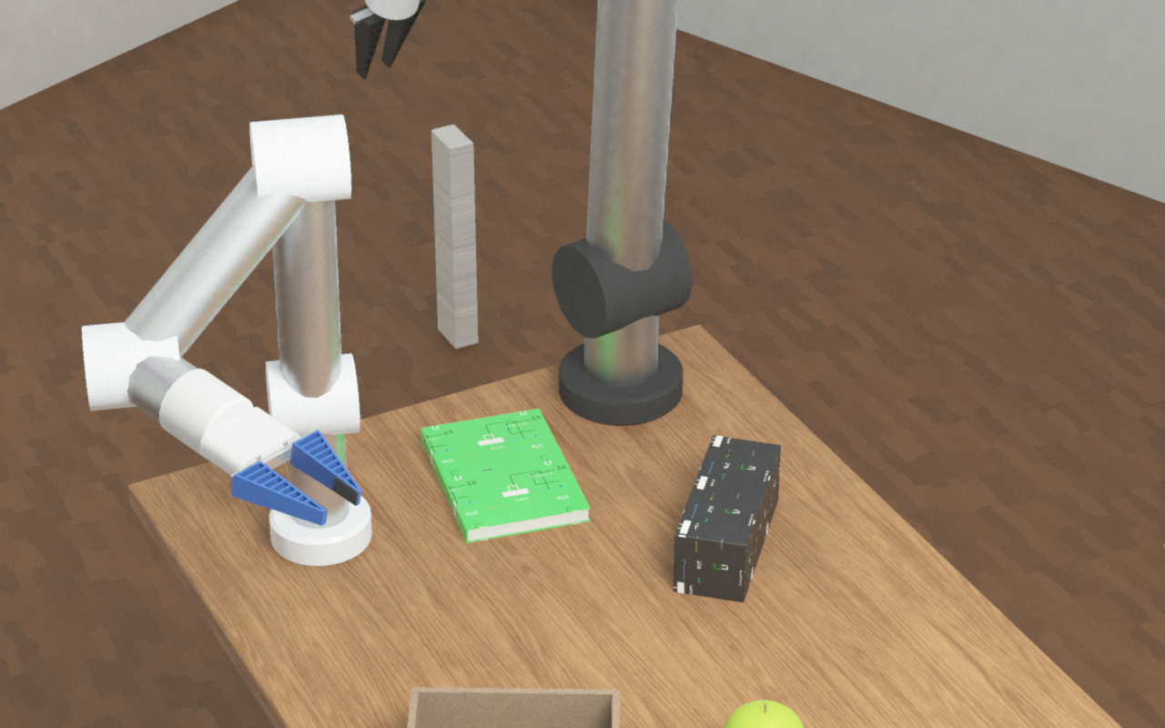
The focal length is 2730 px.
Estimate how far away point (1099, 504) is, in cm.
429.7
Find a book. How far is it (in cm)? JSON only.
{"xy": [504, 475], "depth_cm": 293.1}
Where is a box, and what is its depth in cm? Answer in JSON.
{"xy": [726, 519], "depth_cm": 276.9}
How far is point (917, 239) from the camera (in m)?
4.991
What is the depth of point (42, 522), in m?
4.255
